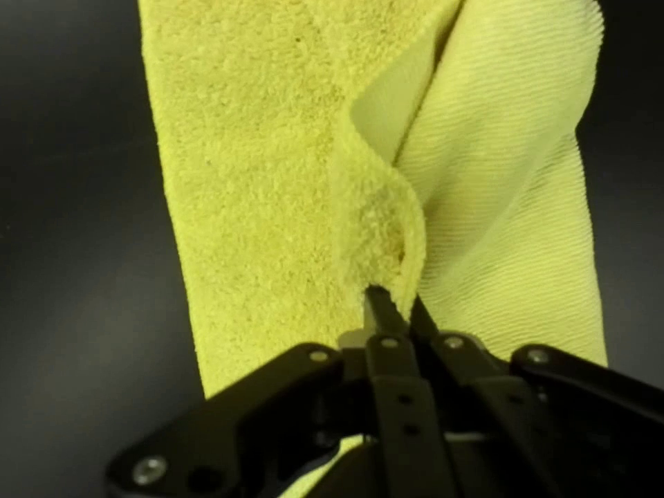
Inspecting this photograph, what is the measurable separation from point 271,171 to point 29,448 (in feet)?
0.671

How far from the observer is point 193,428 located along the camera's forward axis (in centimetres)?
9.4

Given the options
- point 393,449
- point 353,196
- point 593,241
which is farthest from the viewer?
point 593,241

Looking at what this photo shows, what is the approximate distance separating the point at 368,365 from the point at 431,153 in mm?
79

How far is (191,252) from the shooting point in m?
0.189

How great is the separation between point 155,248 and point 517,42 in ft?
0.516

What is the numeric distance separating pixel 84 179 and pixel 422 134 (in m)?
0.141

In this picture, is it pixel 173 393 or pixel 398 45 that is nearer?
pixel 398 45

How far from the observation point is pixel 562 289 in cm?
17.8

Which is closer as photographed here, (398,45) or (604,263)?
(398,45)

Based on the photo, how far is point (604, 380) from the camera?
0.115 metres

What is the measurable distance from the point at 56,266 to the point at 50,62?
0.088 m

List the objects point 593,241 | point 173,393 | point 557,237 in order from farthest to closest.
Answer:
point 173,393, point 593,241, point 557,237

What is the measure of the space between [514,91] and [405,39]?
0.128 feet

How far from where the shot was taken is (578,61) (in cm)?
15.9

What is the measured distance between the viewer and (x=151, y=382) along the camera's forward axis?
237mm

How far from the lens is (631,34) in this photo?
0.583 ft

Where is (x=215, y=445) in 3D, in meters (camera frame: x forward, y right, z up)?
(0.090, -0.021, -0.035)

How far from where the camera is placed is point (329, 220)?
181mm

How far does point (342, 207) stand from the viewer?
6.35 inches

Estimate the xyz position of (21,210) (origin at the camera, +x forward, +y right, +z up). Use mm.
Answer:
(217, -137, 17)

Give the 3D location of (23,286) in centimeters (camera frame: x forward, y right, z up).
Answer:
(22.8, -14.4, -1.8)
